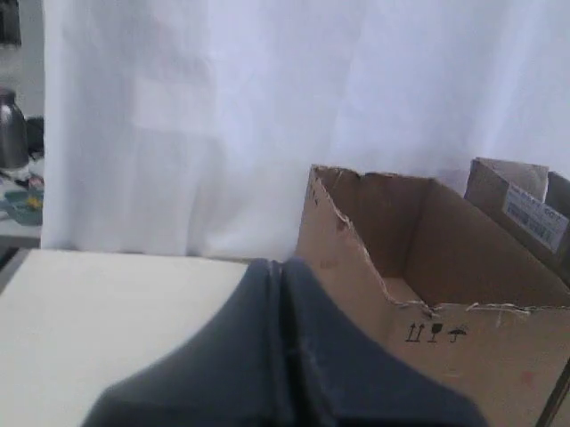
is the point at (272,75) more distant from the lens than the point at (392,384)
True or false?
True

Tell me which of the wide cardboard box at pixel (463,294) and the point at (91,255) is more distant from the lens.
The point at (91,255)

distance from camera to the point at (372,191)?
0.728 metres

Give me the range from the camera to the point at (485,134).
0.756 metres

